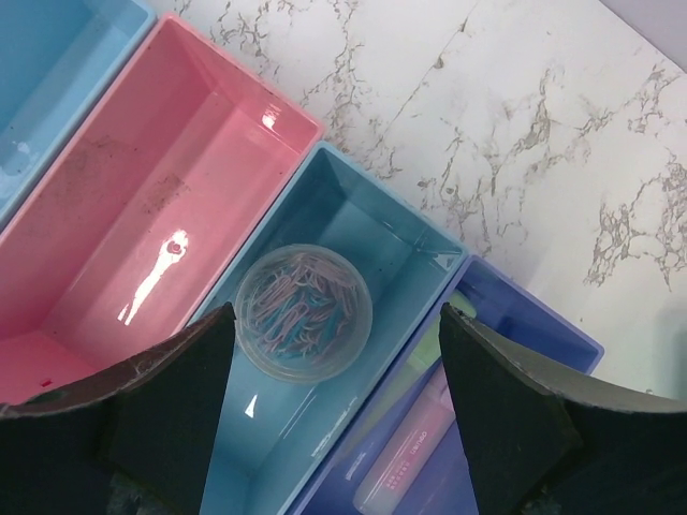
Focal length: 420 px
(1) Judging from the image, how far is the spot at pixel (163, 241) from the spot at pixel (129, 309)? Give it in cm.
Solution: 4 centimetres
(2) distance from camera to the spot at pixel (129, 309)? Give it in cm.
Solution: 22 centimetres
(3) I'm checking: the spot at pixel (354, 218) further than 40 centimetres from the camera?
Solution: no
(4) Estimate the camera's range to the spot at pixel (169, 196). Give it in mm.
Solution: 222 millimetres
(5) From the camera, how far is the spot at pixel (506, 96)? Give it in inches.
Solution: 10 inches
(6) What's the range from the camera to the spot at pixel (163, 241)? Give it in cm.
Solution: 22 centimetres
